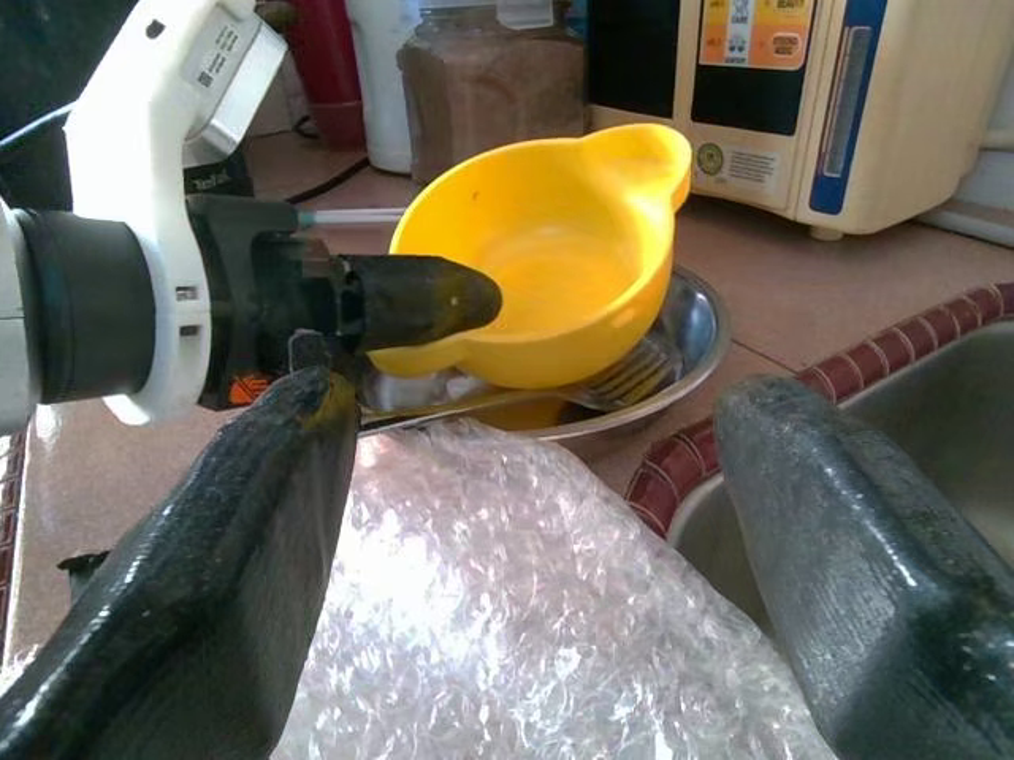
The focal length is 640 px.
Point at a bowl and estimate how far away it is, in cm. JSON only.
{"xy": [539, 252], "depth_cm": 28.1}
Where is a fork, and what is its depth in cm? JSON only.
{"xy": [628, 376], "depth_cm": 24.4}
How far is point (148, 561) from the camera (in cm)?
5.7
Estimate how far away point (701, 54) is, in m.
0.366
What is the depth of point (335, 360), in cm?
18.7
